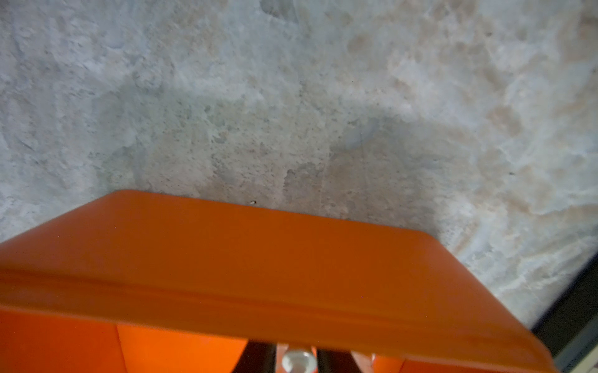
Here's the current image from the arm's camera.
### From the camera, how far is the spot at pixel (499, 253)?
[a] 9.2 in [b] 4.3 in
b

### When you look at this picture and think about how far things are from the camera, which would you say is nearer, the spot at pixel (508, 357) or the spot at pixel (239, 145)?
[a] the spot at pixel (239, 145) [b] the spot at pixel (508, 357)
b

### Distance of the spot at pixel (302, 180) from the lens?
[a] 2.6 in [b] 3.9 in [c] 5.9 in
b

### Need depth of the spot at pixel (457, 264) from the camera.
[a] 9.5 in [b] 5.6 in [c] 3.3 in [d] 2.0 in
c

